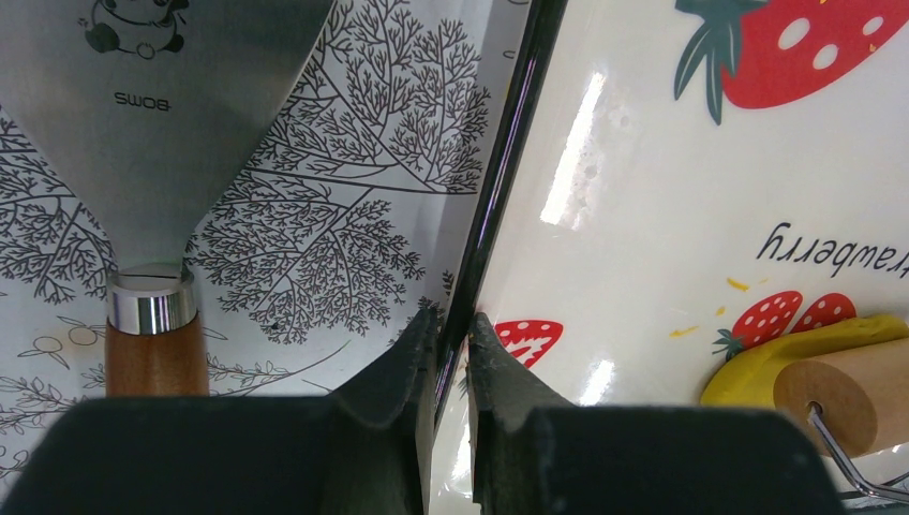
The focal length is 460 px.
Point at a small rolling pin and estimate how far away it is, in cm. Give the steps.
Pixel: (853, 380)
Opposite edges: (837, 352), (859, 455)
Size in the image = sqrt((859 - 837)**2 + (455 - 352)**2) = 105 px
True size ~ 3.9 cm
Depth = focal length * true size / size in the image = 460 * 3.9 / 105 = 17.1 cm
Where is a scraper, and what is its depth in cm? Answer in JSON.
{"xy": [146, 83], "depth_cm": 10.1}
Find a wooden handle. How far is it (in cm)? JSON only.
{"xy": [155, 365], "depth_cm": 11.9}
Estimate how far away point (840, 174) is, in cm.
16.6
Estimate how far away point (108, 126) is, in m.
0.103
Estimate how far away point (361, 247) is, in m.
0.141
